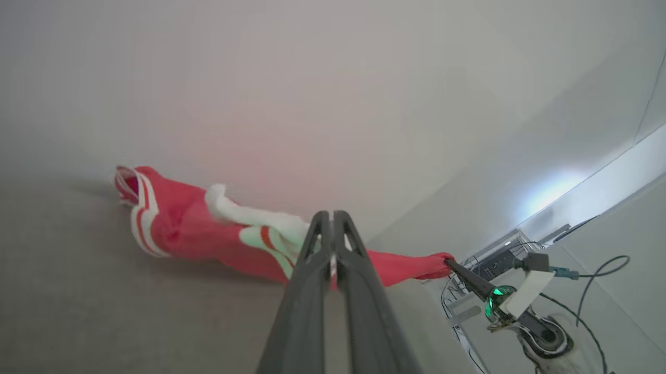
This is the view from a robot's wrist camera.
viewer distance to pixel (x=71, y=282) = 19.4 centimetres
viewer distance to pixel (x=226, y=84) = 31.9 centimetres
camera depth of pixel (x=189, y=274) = 27.4 centimetres
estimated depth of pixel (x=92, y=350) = 17.2 centimetres
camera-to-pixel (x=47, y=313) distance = 16.9 centimetres
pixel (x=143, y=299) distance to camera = 22.2 centimetres
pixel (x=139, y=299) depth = 22.0 centimetres
